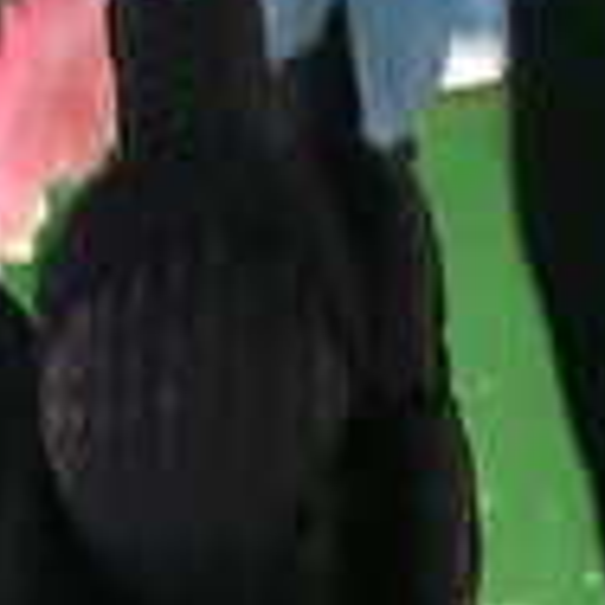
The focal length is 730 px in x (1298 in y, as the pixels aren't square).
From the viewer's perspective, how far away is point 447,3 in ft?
0.375

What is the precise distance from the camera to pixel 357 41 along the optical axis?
111mm

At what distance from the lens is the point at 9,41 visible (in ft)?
0.398

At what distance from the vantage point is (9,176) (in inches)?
5.03

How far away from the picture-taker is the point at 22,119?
124mm

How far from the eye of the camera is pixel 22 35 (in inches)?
4.79

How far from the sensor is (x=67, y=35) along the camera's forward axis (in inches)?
4.93
